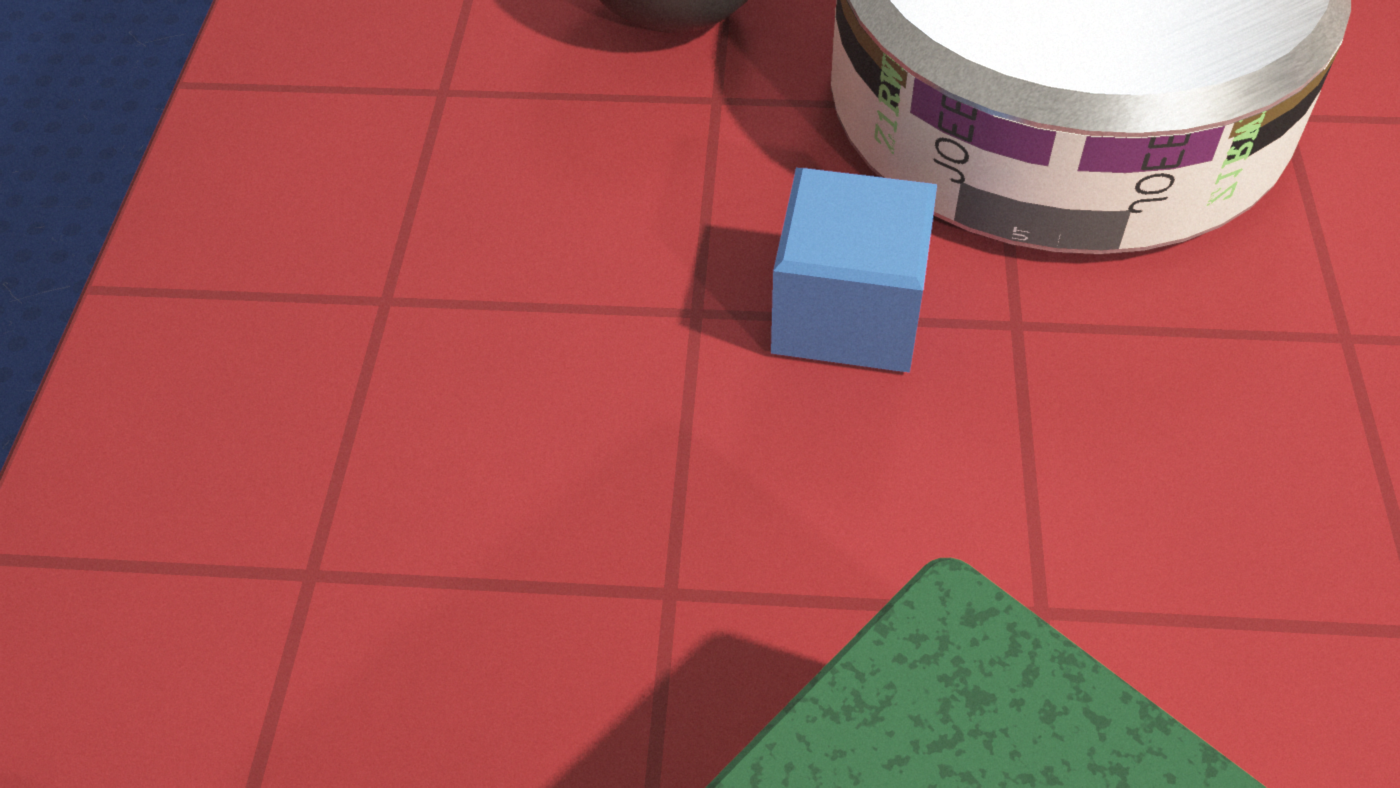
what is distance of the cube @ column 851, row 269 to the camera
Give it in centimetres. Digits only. 20.3
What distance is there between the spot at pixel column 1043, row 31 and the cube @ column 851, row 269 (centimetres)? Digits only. 5.1
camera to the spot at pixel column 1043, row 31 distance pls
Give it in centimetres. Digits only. 21.5
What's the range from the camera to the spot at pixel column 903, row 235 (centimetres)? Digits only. 20.7
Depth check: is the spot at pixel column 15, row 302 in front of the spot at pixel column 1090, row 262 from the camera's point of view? nope
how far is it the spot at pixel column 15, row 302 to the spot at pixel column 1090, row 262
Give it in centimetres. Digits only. 111.2
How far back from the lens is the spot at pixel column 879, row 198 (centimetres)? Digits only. 21.2
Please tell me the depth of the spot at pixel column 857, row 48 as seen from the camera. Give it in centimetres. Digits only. 22.9
